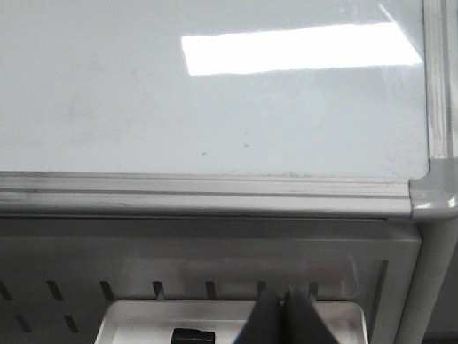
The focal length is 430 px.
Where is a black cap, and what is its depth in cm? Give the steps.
Location: (185, 338)
Endpoints: (171, 338), (214, 338)
Size in pixels = 214 - 171 = 43 px
Real size ≈ 3.4 cm
Depth = focal length * real size / size in pixels = 430 * 3.4 / 43 = 34.0 cm
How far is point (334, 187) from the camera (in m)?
0.226
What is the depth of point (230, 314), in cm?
35.6
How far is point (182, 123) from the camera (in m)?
0.234
